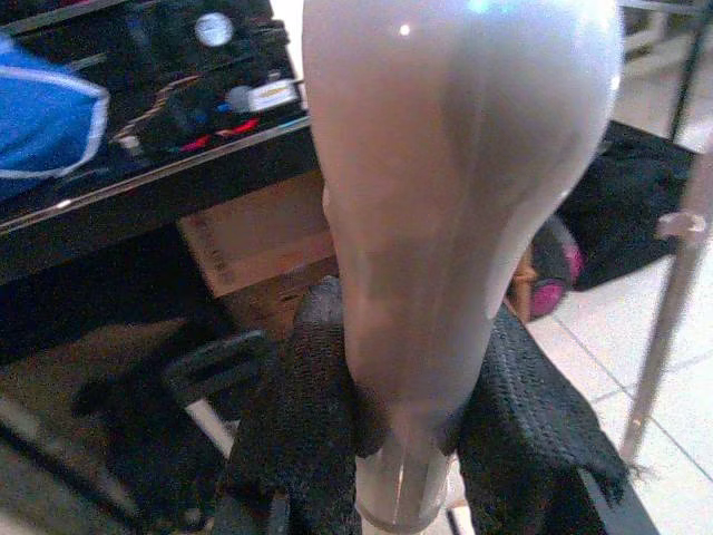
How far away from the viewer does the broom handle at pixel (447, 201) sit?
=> 60mm.
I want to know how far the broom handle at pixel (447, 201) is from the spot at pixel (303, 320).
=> 33mm.
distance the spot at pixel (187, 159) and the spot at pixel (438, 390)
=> 504mm.
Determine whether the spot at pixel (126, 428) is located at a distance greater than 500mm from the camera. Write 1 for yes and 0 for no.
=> 1
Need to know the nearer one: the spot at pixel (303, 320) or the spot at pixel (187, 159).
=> The spot at pixel (303, 320).
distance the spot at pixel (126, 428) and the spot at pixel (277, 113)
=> 706mm.
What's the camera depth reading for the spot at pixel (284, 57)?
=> 899mm.
